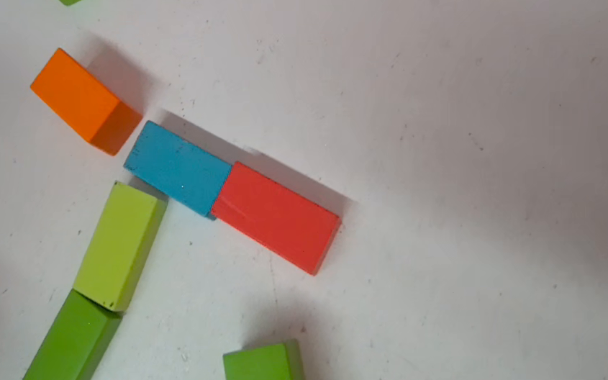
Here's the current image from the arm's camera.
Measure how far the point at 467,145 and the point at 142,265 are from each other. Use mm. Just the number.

179

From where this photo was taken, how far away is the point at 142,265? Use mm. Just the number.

263

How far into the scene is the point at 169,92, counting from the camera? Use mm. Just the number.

284

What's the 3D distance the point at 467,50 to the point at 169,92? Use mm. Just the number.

167

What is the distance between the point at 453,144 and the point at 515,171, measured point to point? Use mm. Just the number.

29

